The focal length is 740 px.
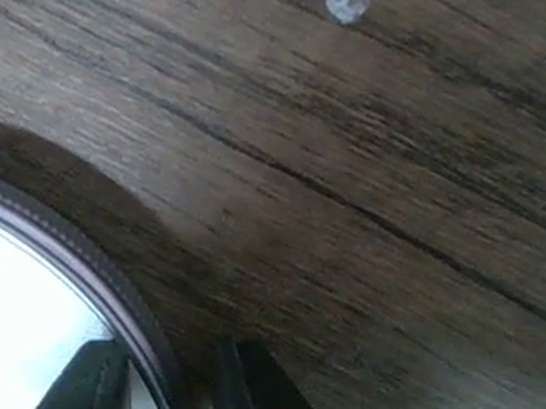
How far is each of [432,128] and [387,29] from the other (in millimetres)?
12

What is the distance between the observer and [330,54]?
84 mm

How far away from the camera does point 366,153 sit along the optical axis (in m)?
0.088

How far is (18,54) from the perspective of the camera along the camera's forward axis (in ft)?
0.286

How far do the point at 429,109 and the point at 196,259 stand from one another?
0.110ft

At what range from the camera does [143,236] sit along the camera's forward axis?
0.095m

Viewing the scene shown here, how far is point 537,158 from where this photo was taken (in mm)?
87

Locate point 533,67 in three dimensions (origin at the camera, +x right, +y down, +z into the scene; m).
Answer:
(0.028, -0.015, 0.083)

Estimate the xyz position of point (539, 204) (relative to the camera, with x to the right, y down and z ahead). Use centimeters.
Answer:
(2.9, 0.0, 8.8)

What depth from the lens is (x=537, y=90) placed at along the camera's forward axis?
0.275ft

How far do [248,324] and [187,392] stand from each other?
0.044 ft

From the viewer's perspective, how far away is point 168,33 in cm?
8.5

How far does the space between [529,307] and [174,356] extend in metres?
0.044

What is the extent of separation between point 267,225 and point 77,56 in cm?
3.1

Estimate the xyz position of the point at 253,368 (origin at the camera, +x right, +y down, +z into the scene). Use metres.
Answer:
(-0.002, 0.018, 0.085)

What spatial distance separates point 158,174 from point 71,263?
0.015 metres

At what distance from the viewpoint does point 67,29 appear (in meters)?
0.085

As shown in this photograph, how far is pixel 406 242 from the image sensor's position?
0.092m
